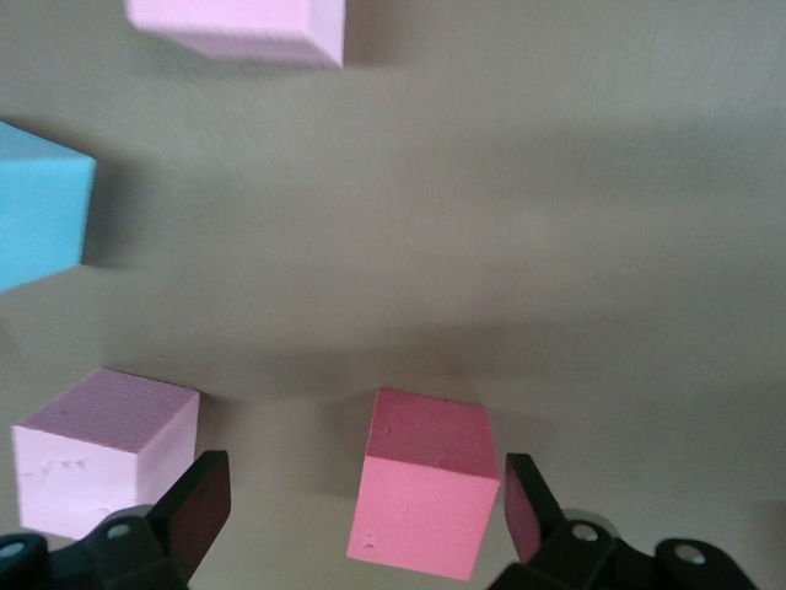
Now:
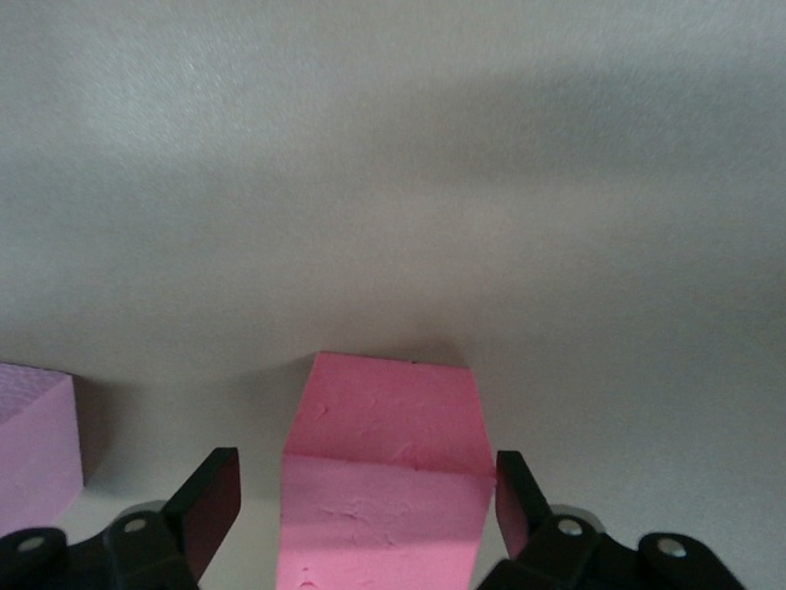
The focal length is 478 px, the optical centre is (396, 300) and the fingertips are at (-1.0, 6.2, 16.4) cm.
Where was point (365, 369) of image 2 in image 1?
[413, 403]
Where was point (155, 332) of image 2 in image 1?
[265, 366]
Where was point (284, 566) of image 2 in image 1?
[355, 532]
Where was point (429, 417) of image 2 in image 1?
[456, 438]
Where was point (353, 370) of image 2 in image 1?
[405, 403]
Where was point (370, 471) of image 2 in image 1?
[419, 471]
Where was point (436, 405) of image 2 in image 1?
[461, 430]
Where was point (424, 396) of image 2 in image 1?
[453, 424]
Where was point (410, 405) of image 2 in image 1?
[444, 429]
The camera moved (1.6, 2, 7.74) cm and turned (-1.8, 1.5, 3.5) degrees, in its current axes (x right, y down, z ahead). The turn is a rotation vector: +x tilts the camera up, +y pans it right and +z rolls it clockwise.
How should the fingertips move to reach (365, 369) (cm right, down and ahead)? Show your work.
In image 1: (413, 403)
Lens distortion: small
Without the rotation = (413, 403) rotated by (1.8, -1.5, -3.5) degrees = (406, 386)
Disparity in x = 406 - 365 = 41 px
Pixels from centre = 406 - 396 = 10 px
Depth = (focal length · move right - pixels from centre · move ahead) / disparity = (478 · 1.6 - 10 · 7.74) / 41 = (764.8 - 77.4) / 41 = 687.4 / 41 = 16.8 cm
Right of the camera = (x - centre x) · depth / focal length = (365 - 396) · 16.8 / 478 = -1.1 cm
Down from the camera = (y - centre y) · depth / focal length = (369 - 300) · 16.8 / 478 = 2.4 cm
From the fingertips = (right, down, depth) - fingertips = (-1.1, 2.4, 16.8) - (-1.0, 6.2, 16.4) = (-0.1, -3.8, 0.4) cm
Between the fingers? no
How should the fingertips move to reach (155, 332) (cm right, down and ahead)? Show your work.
In image 1: (265, 366)
Lens distortion: small
Without the rotation = (265, 366) rotated by (1.8, -1.5, -3.5) degrees = (256, 359)
Disparity in x = 256 - 155 = 101 px
Pixels from centre = 256 - 396 = -140 px
Depth = (focal length · move right - pixels from centre · move ahead) / disparity = (478 · 1.6 - (-140) · 7.74) / 101 = (764.8 - (-1083.6)) / 101 = 1848.4 / 101 = 18.3 cm
Right of the camera = (x - centre x) · depth / focal length = (155 - 396) · 18.3 / 478 = -9.2 cm
Down from the camera = (y - centre y) · depth / focal length = (332 - 300) · 18.3 / 478 = 1.2 cm
From the fingertips = (right, down, depth) - fingertips = (-9.2, 1.2, 18.3) - (-1.0, 6.2, 16.4) = (-8.2, -5.0, 1.9) cm
Between the fingers? no
